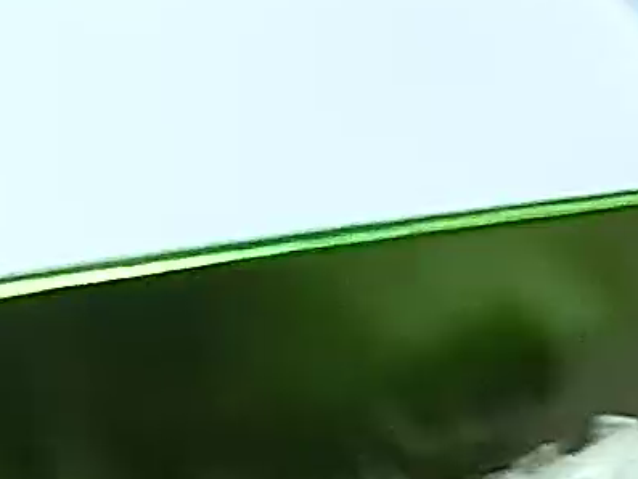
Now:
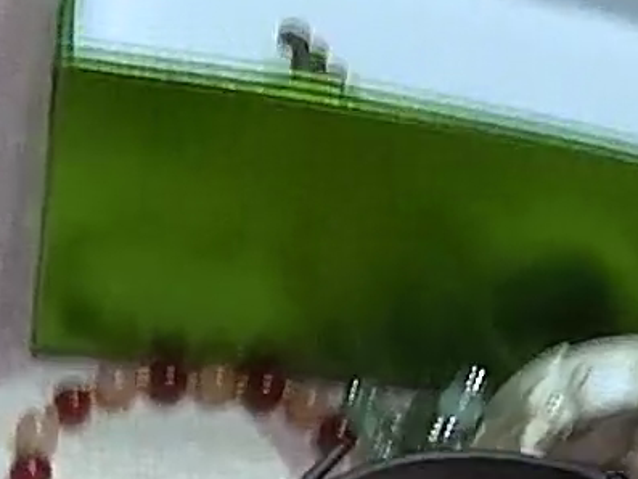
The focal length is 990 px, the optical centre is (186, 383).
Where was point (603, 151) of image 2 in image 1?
[564, 219]
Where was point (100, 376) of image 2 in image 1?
out of view
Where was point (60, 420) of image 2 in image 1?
out of view
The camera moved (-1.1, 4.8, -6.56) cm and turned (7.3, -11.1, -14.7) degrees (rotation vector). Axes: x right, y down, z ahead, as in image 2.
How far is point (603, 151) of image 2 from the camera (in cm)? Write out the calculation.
Same point in image 1: (564, 219)
Lens distortion: too large to triangulate
Depth by eye ≈ 15.7 cm
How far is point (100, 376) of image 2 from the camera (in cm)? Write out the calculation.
Same point in image 1: out of view, so can't triangulate
Depth by eye ≈ 19.7 cm
